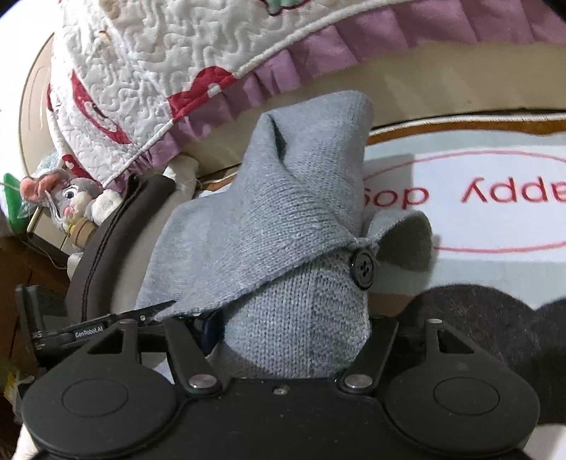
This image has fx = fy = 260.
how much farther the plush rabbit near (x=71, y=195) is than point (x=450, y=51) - 50 centimetres.
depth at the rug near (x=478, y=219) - 15 centimetres.
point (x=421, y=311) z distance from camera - 15 centimetres.
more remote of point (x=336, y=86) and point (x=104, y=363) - Point (x=336, y=86).
